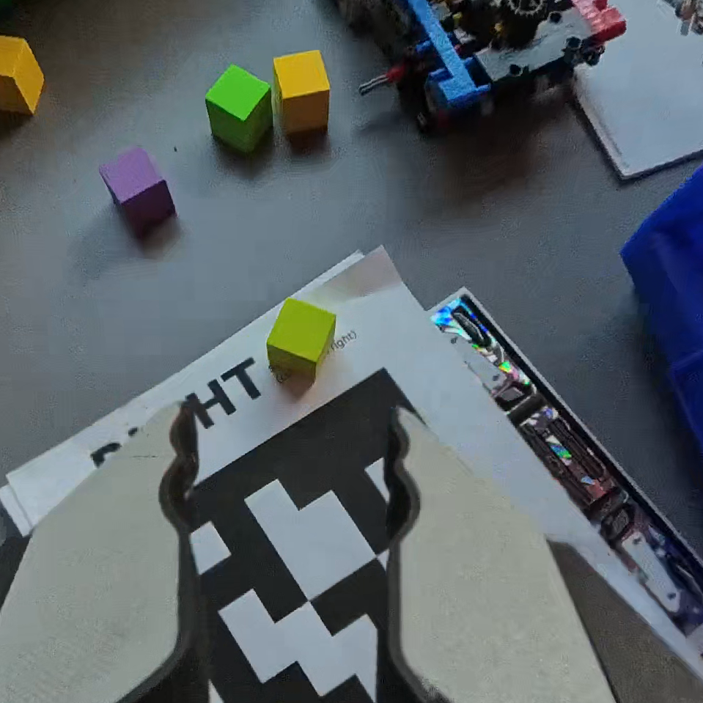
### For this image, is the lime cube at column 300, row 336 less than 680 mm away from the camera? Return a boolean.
True

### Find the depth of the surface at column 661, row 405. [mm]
306 mm.

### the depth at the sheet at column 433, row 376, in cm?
It's 29.9 cm away.

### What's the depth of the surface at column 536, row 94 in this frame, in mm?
Roughly 376 mm.

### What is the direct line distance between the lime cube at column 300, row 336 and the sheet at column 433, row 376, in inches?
It's about 2.8 in.

